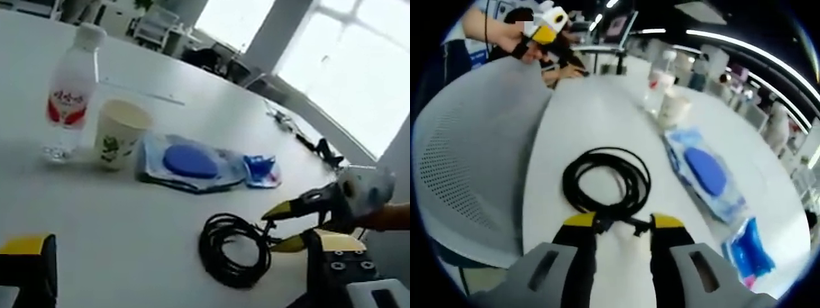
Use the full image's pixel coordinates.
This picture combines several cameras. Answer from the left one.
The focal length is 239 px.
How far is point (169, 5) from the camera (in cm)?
509.2
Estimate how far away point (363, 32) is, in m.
1.80
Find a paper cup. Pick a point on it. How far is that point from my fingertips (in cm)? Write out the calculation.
Where the fingertips would meet: at (170, 227), depth ~ 12.4 cm
Paper cup: at (120, 133), depth ~ 29.1 cm
Forward = object depth - fingertip depth = 29.1 - 12.4 = 16.7 cm
Right of the fingertips ~ -6.5 cm
Down from the fingertips ~ -5.4 cm
Total distance = sqrt(forward**2 + right**2 + down**2) = sqrt(16.7**2 + (-6.5)**2 + (-5.4)**2) = 18.7 cm
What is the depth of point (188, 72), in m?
1.09
